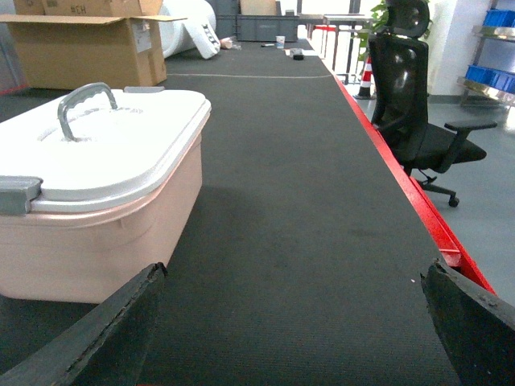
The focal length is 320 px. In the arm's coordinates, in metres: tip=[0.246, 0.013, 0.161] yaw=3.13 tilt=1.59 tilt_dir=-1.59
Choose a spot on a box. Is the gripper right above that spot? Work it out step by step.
Box: pixel (105, 242)
Where the gripper would land: below the image
Gap right in the image ≈ -0.147 m
Gap up in the image ≈ 0.147 m
Image right, in the arm's axes = (cos(yaw), sin(yaw)) = (cos(3.13), sin(3.13)) = (-1.000, 0.012)
Image up, in the arm's axes = (-sin(yaw), cos(yaw)) = (-0.012, -1.000)
Move = gap right × image right + gap up × image up = -0.147 × (-1.000, 0.012) + 0.147 × (-0.012, -1.000) = (0.145, -0.149) m
Target = tip + move = (0.246, 0.013) + (0.145, -0.149) = (0.391, -0.136) m
Distance to move = √(0.145² + (-0.149)²) = 0.208 m
Lined up (within 0.02 m)? 0.208 ≥ 0.02, so no
